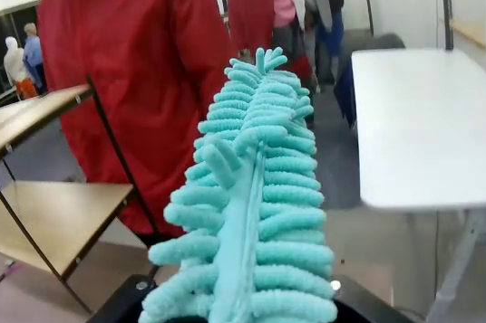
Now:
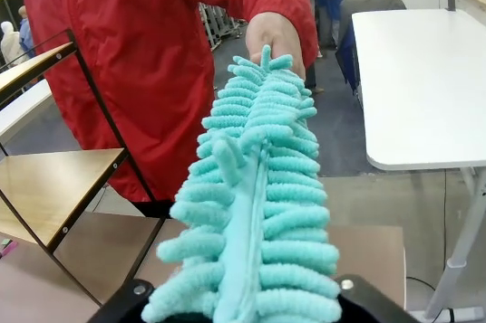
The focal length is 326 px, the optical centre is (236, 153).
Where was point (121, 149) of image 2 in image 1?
[131, 186]
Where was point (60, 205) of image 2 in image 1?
[73, 237]
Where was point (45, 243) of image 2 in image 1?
[60, 273]
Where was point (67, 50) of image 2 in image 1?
[86, 93]
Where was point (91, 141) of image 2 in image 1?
[97, 173]
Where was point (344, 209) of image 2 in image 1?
[337, 243]
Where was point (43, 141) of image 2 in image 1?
[42, 161]
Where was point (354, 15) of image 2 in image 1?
[353, 53]
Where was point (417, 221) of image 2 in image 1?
[409, 256]
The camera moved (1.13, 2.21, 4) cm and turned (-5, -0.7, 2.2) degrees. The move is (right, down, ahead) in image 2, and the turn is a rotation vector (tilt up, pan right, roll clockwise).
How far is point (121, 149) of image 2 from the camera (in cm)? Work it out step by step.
Match in image 1: (131, 186)
Lens distortion: small
Without the rotation = (131, 186) rotated by (5, 0.7, -2.2) degrees = (137, 161)
Parallax in x = 137 - 121 = 16 px
Pixels from centre = 137 - 236 = -99 px
Depth = (focal length · move right - pixels from centre · move ahead) / parallax = (326 · 1.13 - (-99) · 4) / 16 = (368.38 - (-396)) / 16 = 764.38 / 16 = 47.8 cm
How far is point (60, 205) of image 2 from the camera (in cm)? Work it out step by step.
Match in image 1: (73, 237)
Lens distortion: too large to triangulate
Depth ≈ 39.9 cm
